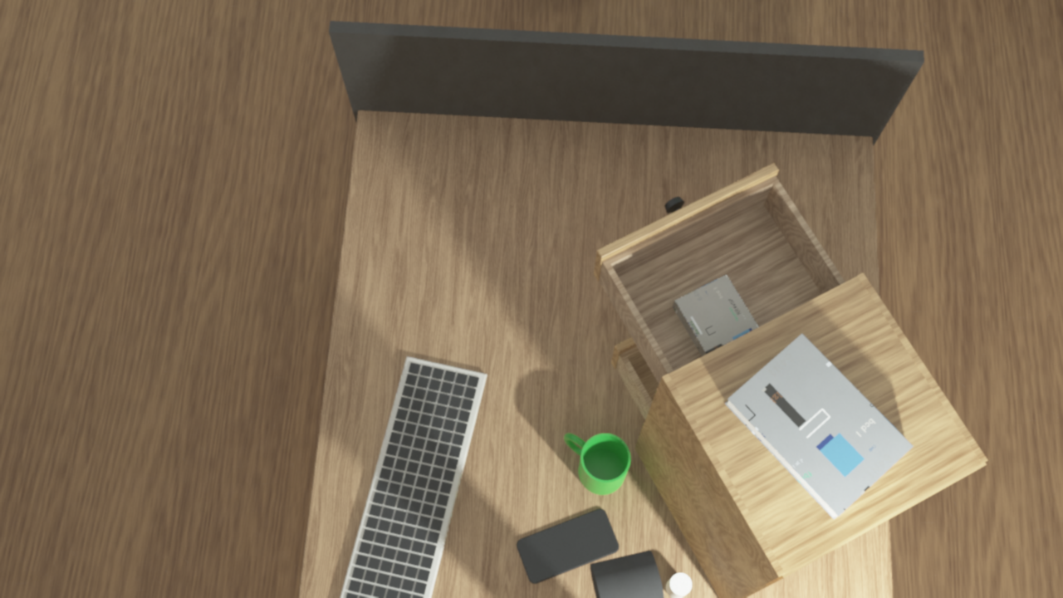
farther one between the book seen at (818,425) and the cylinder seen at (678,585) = the cylinder
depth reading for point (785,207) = 1.52 metres
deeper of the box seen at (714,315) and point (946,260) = point (946,260)
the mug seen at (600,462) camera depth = 1.78 metres
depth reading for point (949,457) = 1.37 metres
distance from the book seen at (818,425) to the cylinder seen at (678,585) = 0.42 metres
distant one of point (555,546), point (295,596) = point (295,596)
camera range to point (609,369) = 1.83 metres
